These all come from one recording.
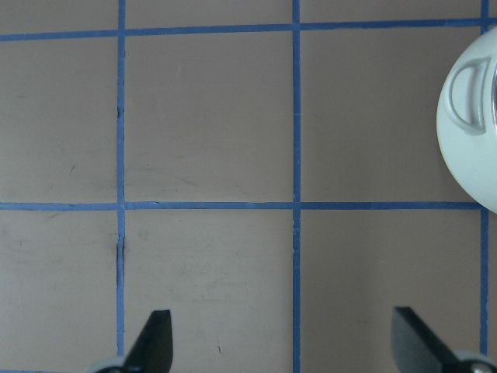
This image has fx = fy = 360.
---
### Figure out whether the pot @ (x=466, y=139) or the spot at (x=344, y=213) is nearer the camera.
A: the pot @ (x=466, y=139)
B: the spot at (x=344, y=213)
A

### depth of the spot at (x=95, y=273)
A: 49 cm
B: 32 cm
A

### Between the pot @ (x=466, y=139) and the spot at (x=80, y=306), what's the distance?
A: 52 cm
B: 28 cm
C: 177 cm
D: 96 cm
A

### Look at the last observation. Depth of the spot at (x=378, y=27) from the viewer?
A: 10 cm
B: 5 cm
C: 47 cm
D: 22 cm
C

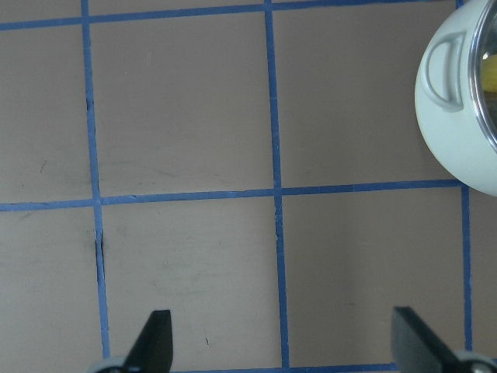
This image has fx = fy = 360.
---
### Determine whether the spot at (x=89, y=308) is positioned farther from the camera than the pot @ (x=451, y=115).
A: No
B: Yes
B

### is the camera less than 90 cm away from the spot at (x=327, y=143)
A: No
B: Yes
B

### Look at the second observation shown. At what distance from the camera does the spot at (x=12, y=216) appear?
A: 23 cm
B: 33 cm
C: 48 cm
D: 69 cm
C

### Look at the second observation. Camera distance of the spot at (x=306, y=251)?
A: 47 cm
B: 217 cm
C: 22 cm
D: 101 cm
A

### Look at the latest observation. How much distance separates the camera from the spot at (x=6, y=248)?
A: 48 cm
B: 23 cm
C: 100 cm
A

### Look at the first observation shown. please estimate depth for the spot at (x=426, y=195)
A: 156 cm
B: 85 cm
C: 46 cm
C

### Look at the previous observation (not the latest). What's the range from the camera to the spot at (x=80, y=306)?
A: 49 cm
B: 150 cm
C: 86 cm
A

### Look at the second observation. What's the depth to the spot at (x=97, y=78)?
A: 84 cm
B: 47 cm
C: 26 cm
B

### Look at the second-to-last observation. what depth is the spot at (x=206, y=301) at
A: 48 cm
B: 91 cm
A

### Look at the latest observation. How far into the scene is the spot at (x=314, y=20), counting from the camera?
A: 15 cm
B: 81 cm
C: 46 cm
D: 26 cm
C

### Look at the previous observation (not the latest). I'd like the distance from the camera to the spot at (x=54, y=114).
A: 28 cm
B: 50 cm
B

